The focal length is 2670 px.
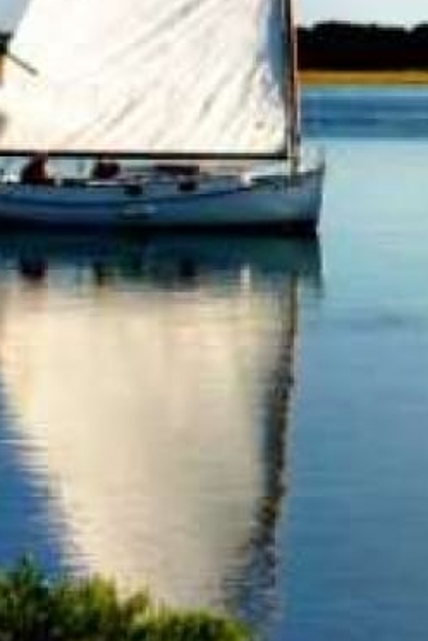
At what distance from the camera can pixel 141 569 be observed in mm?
25194

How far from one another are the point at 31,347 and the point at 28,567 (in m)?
34.9

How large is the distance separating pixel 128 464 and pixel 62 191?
123ft

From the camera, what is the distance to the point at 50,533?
2719 cm

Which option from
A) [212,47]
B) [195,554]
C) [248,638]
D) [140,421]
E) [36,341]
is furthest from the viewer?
[212,47]

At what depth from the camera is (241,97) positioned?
224ft

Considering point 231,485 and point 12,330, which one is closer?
point 231,485

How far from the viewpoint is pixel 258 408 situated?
38.3 metres

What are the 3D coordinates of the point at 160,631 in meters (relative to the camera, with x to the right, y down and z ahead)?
(-0.22, 1.28, 11.00)

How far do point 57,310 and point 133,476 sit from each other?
73.5 ft

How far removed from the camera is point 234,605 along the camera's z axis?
23.7 m

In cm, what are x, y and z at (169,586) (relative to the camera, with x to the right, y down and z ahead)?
(-41, 242, 2432)

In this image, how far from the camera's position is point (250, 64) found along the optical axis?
2685 inches

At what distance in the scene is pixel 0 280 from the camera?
2328 inches

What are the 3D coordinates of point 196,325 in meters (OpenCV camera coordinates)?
(-0.33, 0.10, 50.63)

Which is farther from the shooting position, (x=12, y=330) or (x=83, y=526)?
(x=12, y=330)

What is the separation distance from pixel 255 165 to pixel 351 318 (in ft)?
74.5

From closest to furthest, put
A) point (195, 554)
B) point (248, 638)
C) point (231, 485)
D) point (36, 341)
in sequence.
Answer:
point (248, 638), point (195, 554), point (231, 485), point (36, 341)

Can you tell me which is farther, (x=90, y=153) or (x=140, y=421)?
(x=90, y=153)

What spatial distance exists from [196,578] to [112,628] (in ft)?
45.4

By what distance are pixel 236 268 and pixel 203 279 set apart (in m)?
2.54

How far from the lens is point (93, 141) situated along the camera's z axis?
7009 cm

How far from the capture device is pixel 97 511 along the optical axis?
94.3 feet
